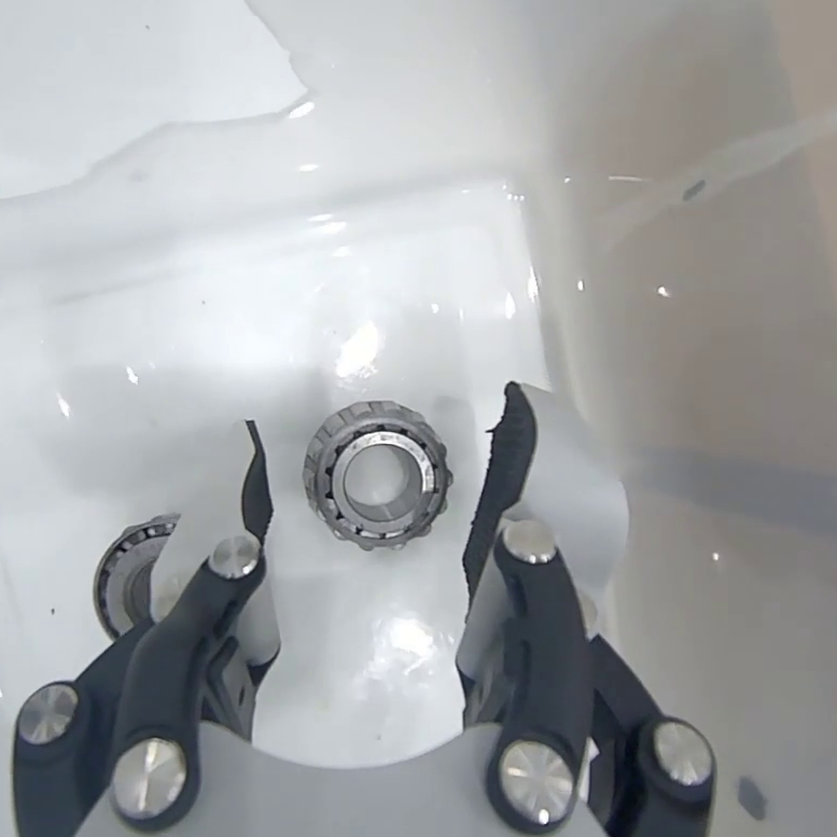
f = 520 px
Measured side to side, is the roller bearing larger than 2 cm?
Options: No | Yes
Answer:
Yes
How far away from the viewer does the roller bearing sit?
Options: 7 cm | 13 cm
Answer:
13 cm
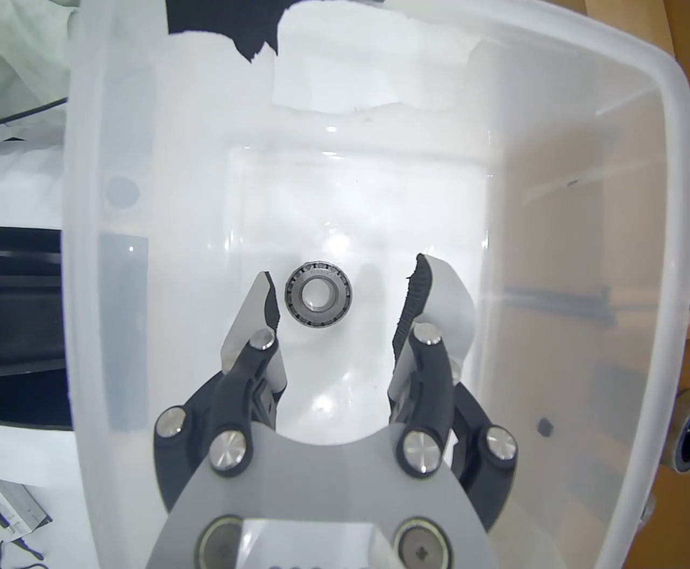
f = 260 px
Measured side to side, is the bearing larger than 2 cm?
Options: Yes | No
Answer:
Yes
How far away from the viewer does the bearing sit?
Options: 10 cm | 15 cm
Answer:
15 cm
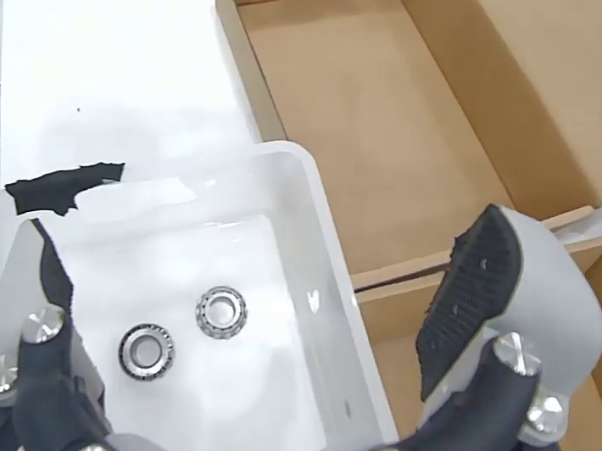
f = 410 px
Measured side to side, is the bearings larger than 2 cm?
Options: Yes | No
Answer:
Yes
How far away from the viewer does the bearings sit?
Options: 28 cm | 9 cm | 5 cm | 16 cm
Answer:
28 cm
